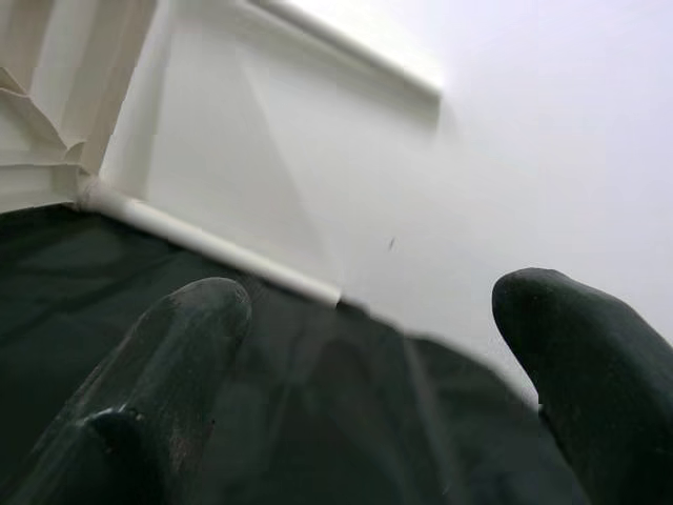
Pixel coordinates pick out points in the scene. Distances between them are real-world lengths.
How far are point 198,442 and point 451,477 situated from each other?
10.25 inches

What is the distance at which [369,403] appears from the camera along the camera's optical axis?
338 mm

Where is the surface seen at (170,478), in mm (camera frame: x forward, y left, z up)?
(63, 25, -35)

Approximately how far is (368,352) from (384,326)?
12.9 centimetres

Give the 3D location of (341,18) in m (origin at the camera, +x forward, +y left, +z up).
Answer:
(0.518, -0.006, 0.278)

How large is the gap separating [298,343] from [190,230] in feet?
0.854

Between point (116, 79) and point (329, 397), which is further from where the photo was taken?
point (116, 79)

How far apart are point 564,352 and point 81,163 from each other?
598mm

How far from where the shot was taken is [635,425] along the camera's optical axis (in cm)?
6.1

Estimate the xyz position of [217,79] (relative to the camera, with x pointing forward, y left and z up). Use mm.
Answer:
(553, 155, 218)

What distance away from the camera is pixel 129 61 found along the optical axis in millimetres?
533

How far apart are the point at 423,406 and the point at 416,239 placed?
0.265m

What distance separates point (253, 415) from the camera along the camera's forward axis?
26.6 centimetres

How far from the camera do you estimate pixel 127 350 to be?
0.211 feet

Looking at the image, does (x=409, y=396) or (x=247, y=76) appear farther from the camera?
(x=247, y=76)

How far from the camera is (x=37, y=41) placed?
38.7cm

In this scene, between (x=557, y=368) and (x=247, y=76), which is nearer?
(x=557, y=368)

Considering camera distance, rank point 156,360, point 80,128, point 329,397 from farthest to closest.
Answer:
point 80,128, point 329,397, point 156,360

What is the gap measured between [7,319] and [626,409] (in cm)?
32.0

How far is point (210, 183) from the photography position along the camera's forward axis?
0.580m

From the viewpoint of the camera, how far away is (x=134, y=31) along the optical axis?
0.518m

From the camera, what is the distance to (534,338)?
86 mm

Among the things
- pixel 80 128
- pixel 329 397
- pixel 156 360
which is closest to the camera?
pixel 156 360
